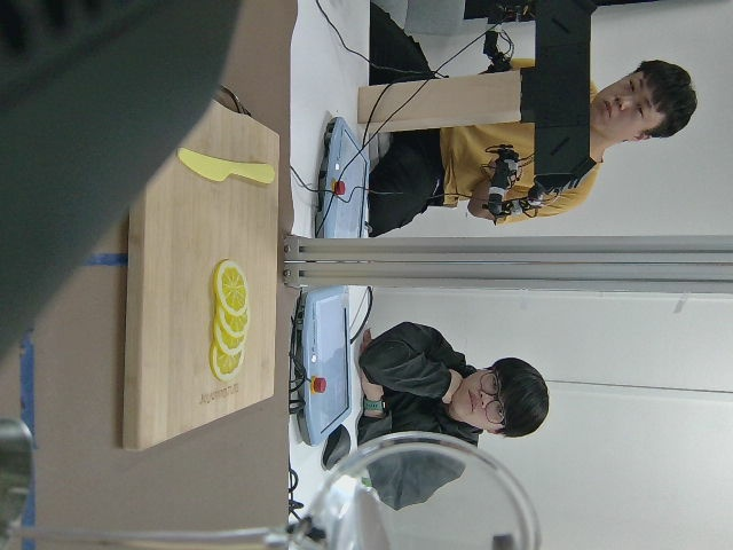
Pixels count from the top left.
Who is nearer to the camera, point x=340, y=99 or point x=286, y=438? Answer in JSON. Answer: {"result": "point x=286, y=438"}
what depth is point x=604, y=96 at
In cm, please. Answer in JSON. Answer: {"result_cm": 146.5}
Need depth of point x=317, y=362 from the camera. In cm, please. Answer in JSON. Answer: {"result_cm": 102.4}
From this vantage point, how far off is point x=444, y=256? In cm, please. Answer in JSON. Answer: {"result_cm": 63.9}
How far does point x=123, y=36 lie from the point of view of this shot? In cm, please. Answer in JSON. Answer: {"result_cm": 5.0}
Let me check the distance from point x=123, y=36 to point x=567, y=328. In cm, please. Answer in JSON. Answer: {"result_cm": 259.0}
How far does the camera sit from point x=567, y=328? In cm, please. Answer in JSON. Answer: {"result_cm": 244.5}
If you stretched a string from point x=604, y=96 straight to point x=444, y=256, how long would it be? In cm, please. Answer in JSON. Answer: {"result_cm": 110.2}
